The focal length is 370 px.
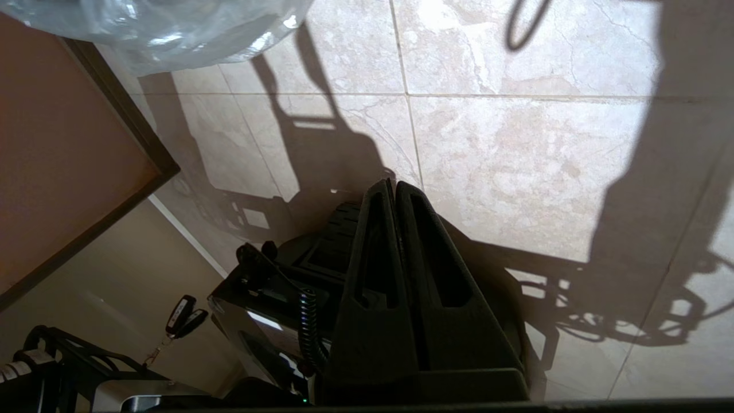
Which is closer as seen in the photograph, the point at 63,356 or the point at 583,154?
the point at 583,154

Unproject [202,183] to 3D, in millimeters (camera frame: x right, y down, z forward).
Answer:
(-390, -56, 868)

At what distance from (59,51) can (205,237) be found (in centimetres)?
57.9

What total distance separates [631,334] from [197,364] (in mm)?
1241

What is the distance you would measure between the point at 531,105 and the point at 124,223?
3.376ft

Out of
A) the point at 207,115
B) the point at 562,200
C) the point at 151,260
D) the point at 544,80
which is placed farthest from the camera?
the point at 151,260

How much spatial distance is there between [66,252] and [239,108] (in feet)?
1.49

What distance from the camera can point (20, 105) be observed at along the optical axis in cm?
62.3

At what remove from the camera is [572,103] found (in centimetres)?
36.6

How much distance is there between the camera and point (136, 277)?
3.362 feet

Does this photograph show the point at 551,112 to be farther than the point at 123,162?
No

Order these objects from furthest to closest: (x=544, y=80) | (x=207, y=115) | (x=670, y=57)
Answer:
(x=207, y=115) → (x=544, y=80) → (x=670, y=57)

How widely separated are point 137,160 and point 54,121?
15.9 centimetres

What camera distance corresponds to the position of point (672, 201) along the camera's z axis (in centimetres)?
38.7

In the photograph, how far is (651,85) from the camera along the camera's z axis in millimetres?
324

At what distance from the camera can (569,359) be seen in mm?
663

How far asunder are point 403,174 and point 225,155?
0.39 meters

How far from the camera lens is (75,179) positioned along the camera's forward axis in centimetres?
70.6

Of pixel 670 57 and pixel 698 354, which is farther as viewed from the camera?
pixel 698 354

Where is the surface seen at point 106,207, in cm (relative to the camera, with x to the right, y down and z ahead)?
(-53.9, -0.1, 75.6)

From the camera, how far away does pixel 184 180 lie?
2.957ft

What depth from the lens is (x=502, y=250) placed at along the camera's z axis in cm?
55.5

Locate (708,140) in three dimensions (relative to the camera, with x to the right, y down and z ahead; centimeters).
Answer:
(31.2, -6.1, 33.4)
